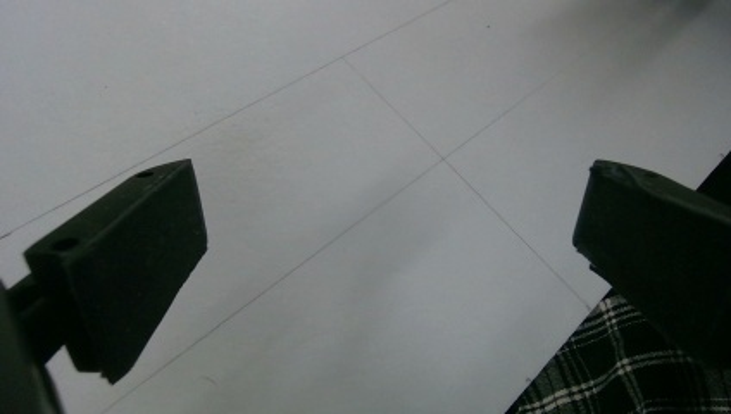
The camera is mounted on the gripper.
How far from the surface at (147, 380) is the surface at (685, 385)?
approx. 23.8 centimeters
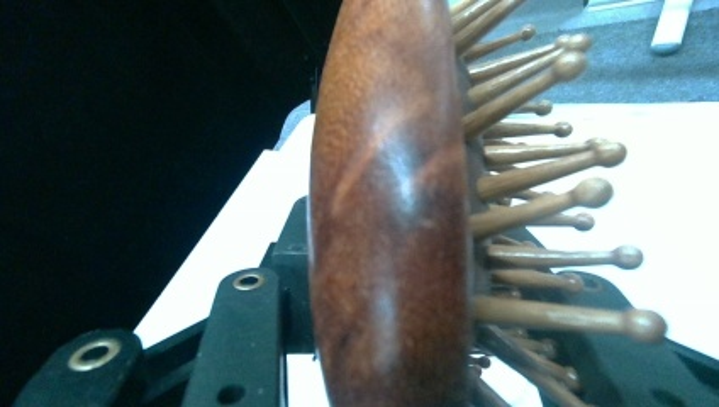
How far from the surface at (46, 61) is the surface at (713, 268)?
approx. 114.9 centimeters
